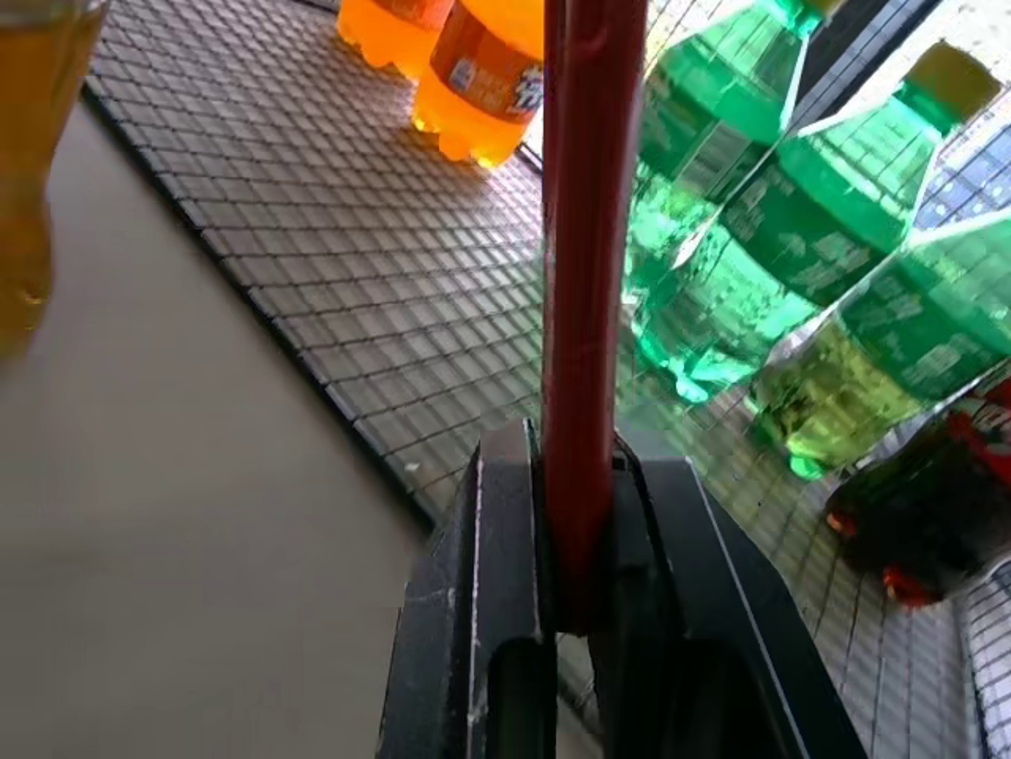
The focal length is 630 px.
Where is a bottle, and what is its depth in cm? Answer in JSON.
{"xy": [830, 204], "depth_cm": 23.1}
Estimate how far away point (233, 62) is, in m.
0.28
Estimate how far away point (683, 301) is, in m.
0.28
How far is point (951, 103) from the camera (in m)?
0.22
